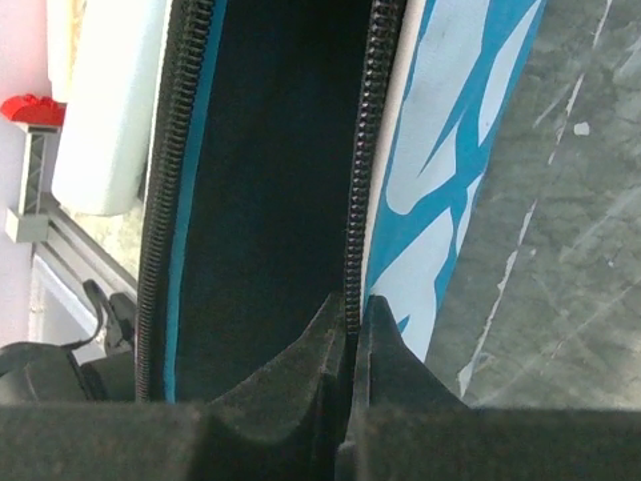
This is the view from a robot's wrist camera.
How far from the camera would you say pixel (205, 80) is?
Answer: Roughly 110 millimeters.
Estimate the real-world distance between pixel (201, 463) and pixel (613, 72).
Answer: approx 251 millimeters
How much distance separates the camera from pixel (519, 312)?
Answer: 276 millimeters or so.
What is the true 3D distance from pixel (639, 240) to pixel (519, 312)?
Answer: I'd say 68 millimeters.
What is the distance between the camera and pixel (556, 193)?
Answer: 256 millimeters.
Range to pixel (101, 111)?
Answer: Somewhere near 451 millimeters.
From where this photo was taken, how far away is pixel (639, 240)?
Answer: Maybe 232 millimeters.
